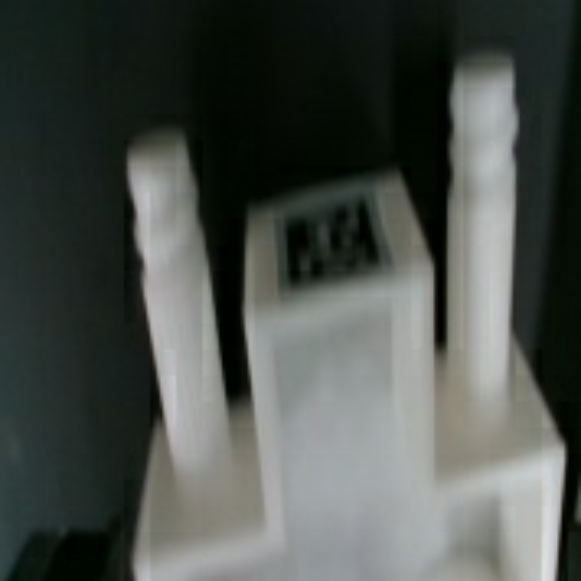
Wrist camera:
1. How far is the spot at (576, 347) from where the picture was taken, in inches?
It's 6 in away.
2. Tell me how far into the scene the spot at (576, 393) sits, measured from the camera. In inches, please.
6 in from the camera.
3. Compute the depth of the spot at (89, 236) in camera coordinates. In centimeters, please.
That's 13 cm.
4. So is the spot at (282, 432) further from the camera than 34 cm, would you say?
no
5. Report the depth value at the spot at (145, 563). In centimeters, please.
It's about 12 cm away.
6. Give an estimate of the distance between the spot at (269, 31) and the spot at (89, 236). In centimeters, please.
Estimated: 5 cm.
